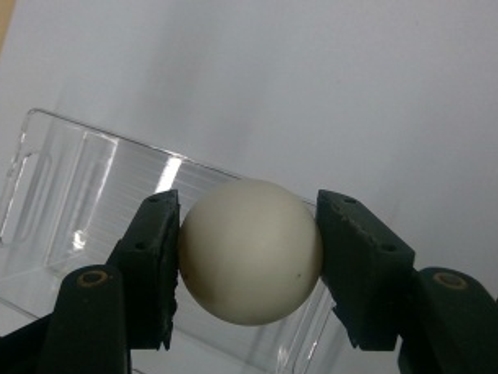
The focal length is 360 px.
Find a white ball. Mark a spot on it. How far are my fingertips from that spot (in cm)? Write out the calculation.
Where the fingertips would meet: at (247, 219), depth ≈ 11.4 cm
White ball: at (249, 237), depth ≈ 7.8 cm
Forward = object depth − fingertip depth = 7.8 − 11.4 = -3.6 cm
Right of the fingertips ≈ -0.3 cm
Down from the fingertips ≈ 0.2 cm
Straight-line distance = √(forward² + right² + down²) = √((-3.6)² + (-0.3)² + 0.2²) = 3.6 cm
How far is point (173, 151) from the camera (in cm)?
33.4
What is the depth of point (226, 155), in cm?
32.2
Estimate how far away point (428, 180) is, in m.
0.285
